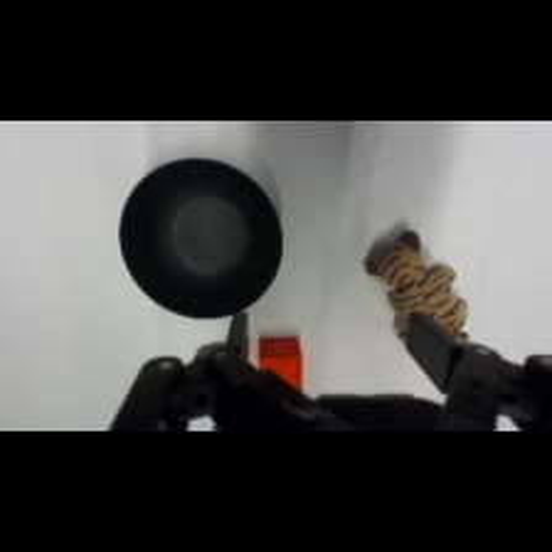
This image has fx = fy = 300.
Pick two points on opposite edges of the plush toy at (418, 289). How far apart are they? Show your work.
Actual size ~ 9.2 cm
Endpoints: (390, 303), (454, 272)
Size in pixels = sqrt((454 - 390)**2 + (303 - 272)**2) = 71 px
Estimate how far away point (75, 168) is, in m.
0.356
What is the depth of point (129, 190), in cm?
36.4
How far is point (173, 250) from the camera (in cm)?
37.6
